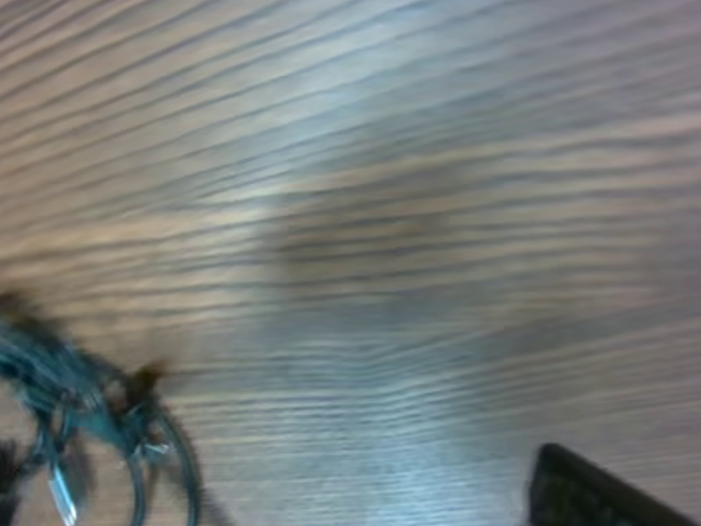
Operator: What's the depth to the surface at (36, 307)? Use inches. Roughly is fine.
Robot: about 9 inches
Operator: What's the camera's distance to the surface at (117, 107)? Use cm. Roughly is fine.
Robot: about 22 centimetres
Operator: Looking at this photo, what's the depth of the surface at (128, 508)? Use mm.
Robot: about 258 millimetres
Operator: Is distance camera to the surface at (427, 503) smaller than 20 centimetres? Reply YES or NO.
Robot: NO
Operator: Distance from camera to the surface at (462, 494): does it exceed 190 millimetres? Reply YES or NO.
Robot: YES
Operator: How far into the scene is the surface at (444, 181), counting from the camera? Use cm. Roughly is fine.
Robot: about 22 centimetres
